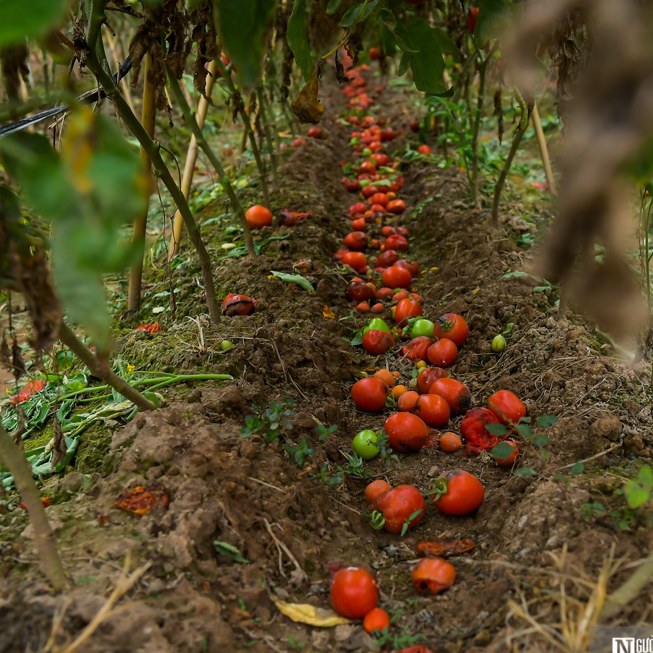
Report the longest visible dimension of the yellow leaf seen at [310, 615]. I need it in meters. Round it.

0.1 meters

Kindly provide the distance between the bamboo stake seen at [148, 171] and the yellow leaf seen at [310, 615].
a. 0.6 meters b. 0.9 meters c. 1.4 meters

b. 0.9 meters

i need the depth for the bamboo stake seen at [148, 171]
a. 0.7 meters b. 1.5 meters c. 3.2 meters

b. 1.5 meters

